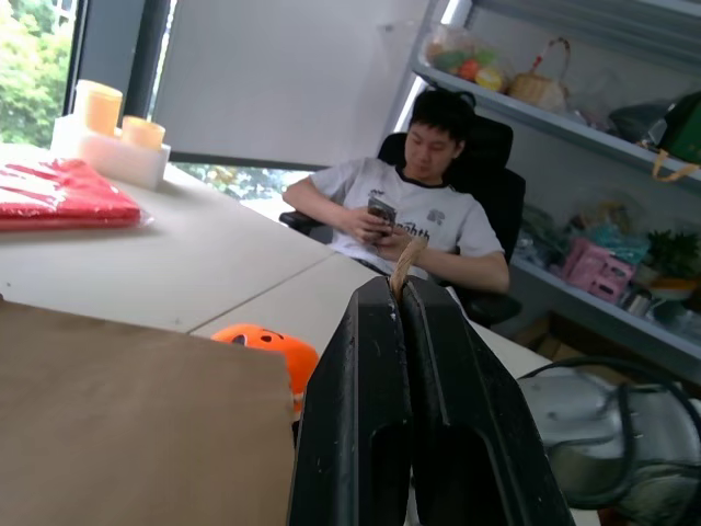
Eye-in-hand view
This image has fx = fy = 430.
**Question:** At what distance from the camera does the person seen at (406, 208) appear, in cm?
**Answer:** 121.7

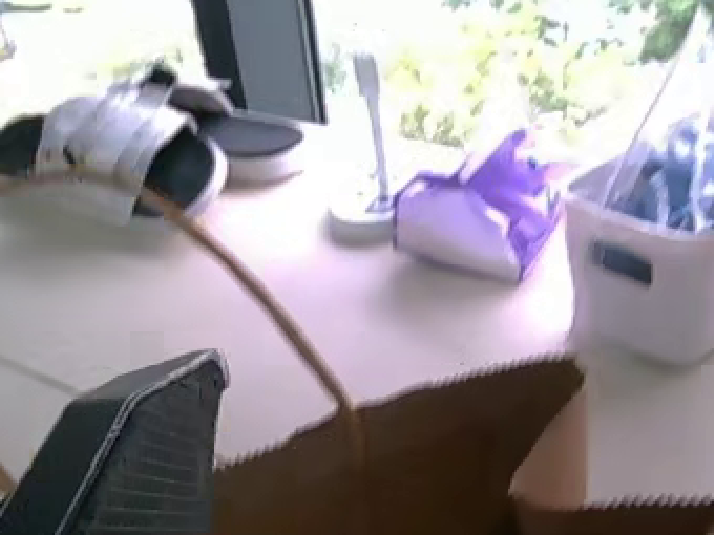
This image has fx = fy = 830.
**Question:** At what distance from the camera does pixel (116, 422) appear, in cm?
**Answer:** 7.8

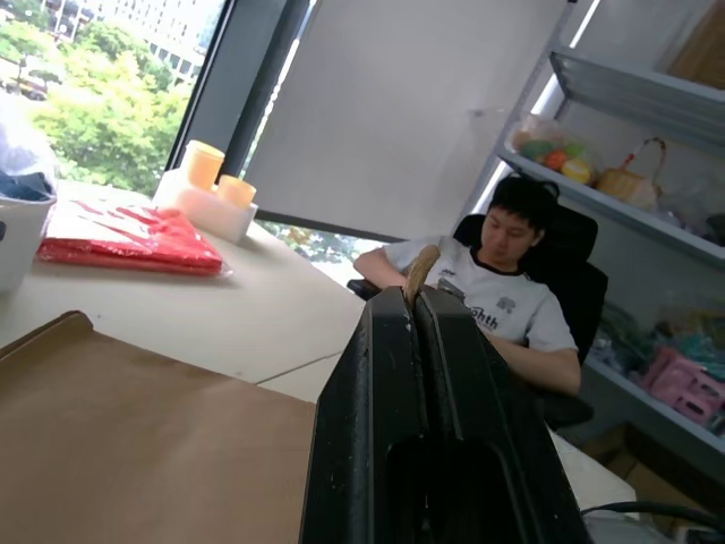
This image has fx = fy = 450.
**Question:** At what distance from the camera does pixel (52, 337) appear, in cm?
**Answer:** 28.9

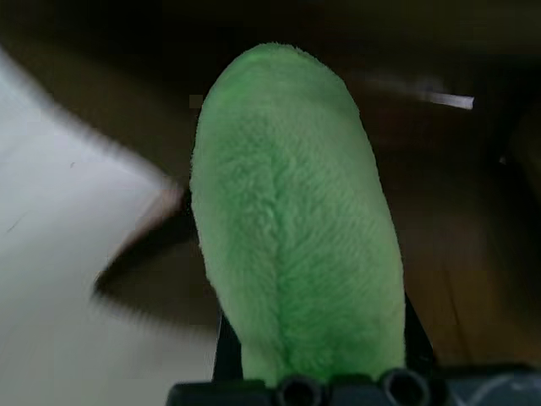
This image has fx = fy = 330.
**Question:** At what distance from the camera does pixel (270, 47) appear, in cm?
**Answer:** 7.9

